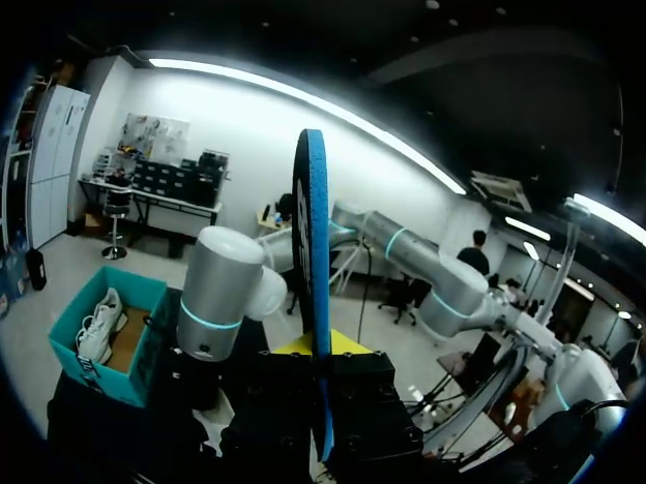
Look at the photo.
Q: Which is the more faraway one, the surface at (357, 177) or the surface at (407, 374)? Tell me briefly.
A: It's the surface at (357, 177).
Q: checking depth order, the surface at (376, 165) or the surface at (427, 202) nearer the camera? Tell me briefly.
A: Pretty sure it's the surface at (376, 165).
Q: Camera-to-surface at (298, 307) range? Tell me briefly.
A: About 2.45 m from the camera.
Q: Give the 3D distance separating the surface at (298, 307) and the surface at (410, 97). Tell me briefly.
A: Around 3.41 m, point to point.
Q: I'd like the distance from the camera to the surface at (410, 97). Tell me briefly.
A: 2.63 m or so.
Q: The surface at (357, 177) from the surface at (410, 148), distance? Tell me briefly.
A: Estimated: 0.98 m.
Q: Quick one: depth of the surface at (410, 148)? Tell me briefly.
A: Roughly 2.95 m.
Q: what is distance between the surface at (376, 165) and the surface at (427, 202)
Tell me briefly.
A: I get 1.43 m.
